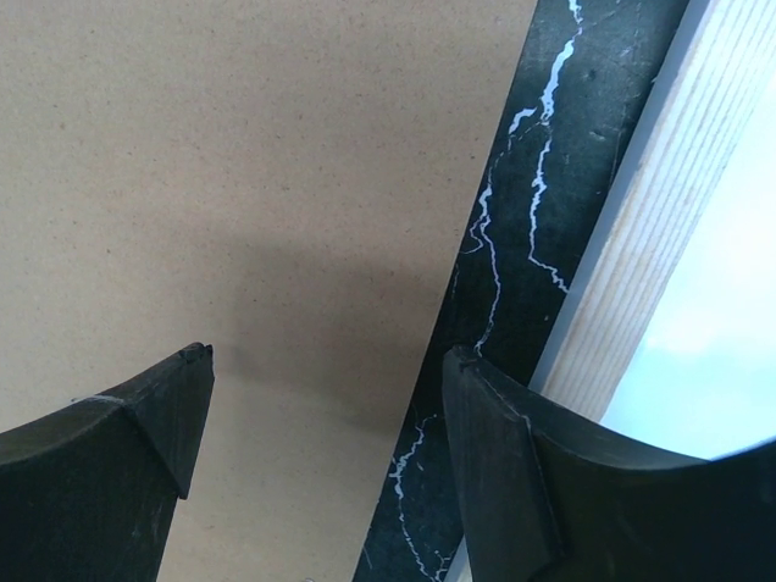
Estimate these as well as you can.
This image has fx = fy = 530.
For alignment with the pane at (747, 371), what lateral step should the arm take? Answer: Maybe 4.1 inches right.
